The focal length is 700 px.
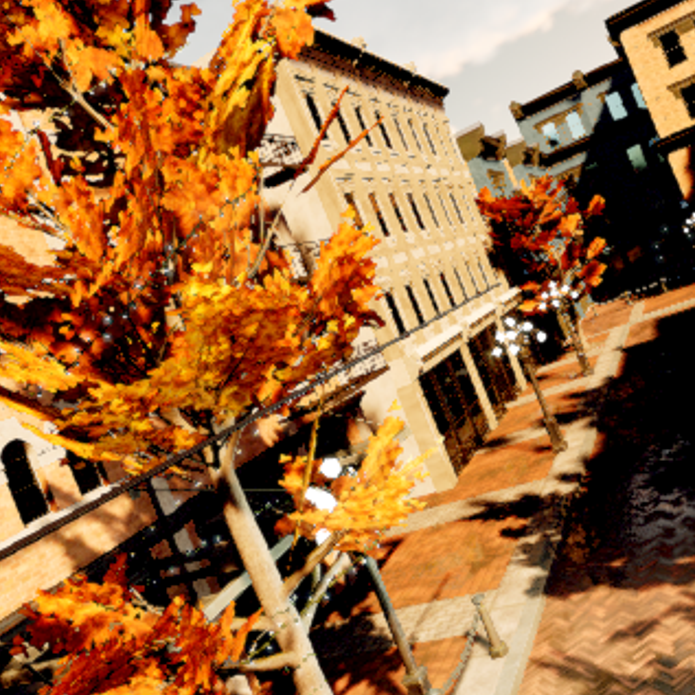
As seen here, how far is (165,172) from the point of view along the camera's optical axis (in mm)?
5774

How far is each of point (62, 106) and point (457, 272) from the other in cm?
1973

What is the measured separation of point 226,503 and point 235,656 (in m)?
1.44

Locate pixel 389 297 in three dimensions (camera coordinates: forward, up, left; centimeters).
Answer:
(1986, 149, -125)

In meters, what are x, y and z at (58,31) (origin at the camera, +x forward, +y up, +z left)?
(6.84, 3.08, 2.78)

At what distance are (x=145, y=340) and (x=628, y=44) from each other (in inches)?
1473

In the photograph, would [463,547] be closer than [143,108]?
No

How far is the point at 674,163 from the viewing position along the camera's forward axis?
36028 mm

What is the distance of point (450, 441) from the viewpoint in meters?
20.2

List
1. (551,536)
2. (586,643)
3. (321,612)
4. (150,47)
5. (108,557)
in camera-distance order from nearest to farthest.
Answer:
(150,47) → (586,643) → (108,557) → (551,536) → (321,612)

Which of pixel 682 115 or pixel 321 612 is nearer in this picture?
pixel 321 612

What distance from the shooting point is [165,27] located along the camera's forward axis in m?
7.04

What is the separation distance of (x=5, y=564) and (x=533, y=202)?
23956mm

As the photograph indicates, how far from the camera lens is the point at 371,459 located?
7381 millimetres

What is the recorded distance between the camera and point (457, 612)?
11.9m

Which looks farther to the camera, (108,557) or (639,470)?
(639,470)

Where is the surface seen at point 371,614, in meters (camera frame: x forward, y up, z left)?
(13.30, -4.89, -0.50)

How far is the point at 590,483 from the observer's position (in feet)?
50.5

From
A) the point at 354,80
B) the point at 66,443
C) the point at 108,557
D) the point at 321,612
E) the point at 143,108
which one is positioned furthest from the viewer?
the point at 354,80

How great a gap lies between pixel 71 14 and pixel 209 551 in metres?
7.26

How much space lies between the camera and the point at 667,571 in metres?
10.6

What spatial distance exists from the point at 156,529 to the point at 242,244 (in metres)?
5.95

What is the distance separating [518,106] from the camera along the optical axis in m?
49.1
